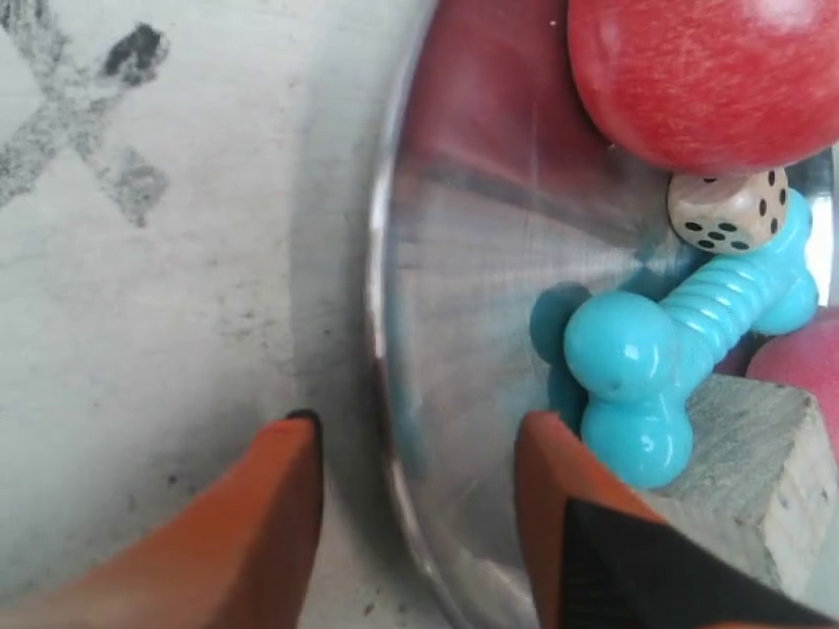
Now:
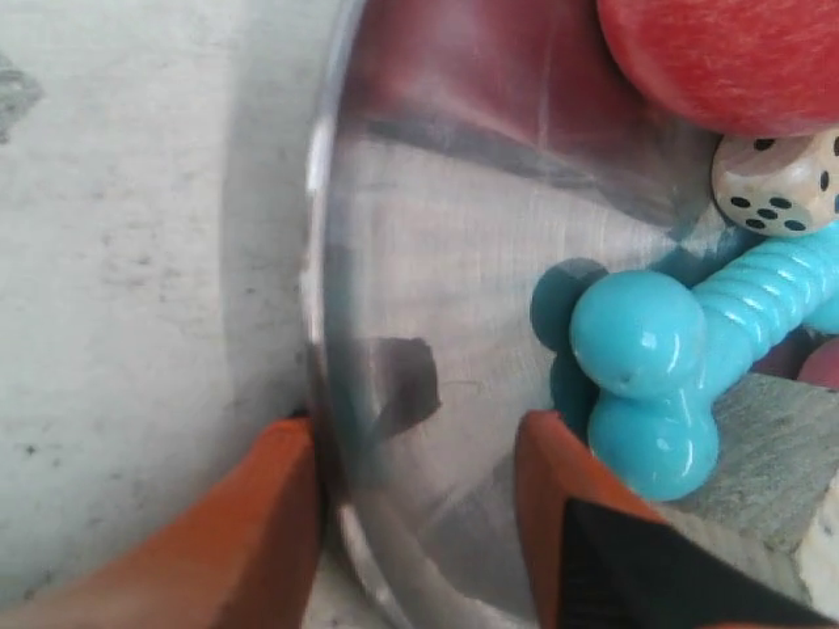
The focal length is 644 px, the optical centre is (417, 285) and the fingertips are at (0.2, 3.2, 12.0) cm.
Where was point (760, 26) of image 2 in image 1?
[713, 97]
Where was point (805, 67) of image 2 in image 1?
[749, 128]
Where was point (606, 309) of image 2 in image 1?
[594, 328]
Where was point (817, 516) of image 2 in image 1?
[775, 493]
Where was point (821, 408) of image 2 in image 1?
[771, 401]
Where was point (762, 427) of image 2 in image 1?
[724, 420]
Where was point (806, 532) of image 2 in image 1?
[768, 507]
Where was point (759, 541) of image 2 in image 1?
[730, 517]
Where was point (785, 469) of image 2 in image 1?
[747, 455]
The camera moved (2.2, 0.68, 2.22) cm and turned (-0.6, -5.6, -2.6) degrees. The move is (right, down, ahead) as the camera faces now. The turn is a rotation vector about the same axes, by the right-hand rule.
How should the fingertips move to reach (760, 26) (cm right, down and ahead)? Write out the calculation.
Same point in image 1: (713, 97)
Lens distortion: small
With the camera's turn undone = (713, 97) rotated by (0.6, 5.6, 2.6) degrees = (803, 95)
Disparity in y = 95 − 26 = 69 px
Pixels from centre = 95 − 285 = -190 px
Depth = (focal length × move down − pixels from centre × move ahead) ÷ disparity = (644 × 0.68 − (-190) × 2.22) ÷ 69 = (437.92 − (-421.8)) ÷ 69 = 859.72 ÷ 69 = 12.5 cm
Right of the camera = (x − centre x) × depth ÷ focal length = (760 − 417) × 12.5 ÷ 644 = 6.7 cm
Down from the camera = (y − centre y) × depth ÷ focal length = (26 − 285) × 12.5 ÷ 644 = -5.0 cm
Offset = (right, down, depth) − fingertips = (6.7, -5.0, 12.5) − (0.2, 3.2, 12.0) = (6.5, -8.2, 0.5) cm
Between the fingers? no
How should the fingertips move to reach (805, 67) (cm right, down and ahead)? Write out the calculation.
Same point in image 1: (749, 128)
Lens distortion: small
With the camera's turn undone = (749, 128) rotated by (0.6, 5.6, 2.6) degrees = (842, 129)
Disparity in y = 129 − 67 = 62 px
Pixels from centre = 129 − 285 = -156 px
Depth = (focal length × move down − pixels from centre × move ahead) ÷ disparity = (644 × 0.68 − (-156) × 2.22) ÷ 62 = (437.92 − (-346.32)) ÷ 62 = 784.24 ÷ 62 = 12.6 cm
Right of the camera = (x − centre x) × depth ÷ focal length = (805 − 417) × 12.6 ÷ 644 = 7.6 cm
Down from the camera = (y − centre y) × depth ÷ focal length = (67 − 285) × 12.6 ÷ 644 = -4.3 cm
Offset = (right, down, depth) − fingertips = (7.6, -4.3, 12.6) − (0.2, 3.2, 12.0) = (7.4, -7.5, 0.6) cm
Between the fingers? no
